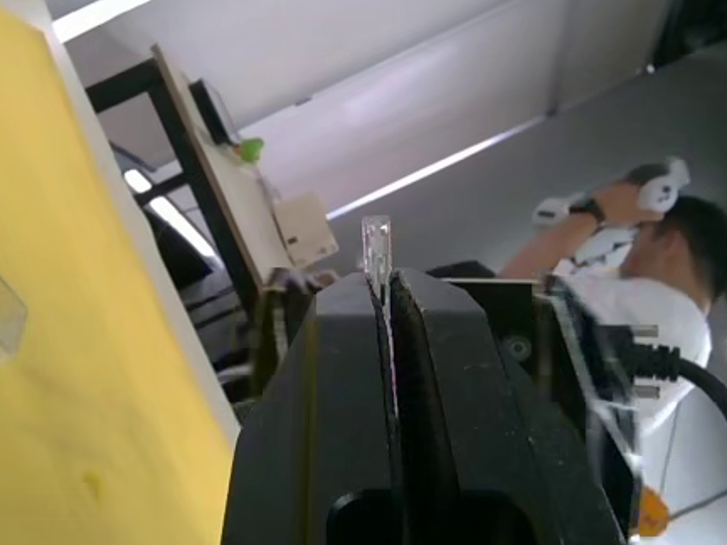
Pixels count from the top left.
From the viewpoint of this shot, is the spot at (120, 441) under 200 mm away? no
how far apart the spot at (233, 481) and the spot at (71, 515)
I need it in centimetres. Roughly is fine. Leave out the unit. 26
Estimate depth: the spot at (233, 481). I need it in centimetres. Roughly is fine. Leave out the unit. 6
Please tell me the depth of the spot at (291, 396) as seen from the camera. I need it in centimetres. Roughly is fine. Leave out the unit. 7
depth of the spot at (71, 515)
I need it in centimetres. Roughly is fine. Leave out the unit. 28
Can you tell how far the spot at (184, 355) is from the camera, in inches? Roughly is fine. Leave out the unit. 22
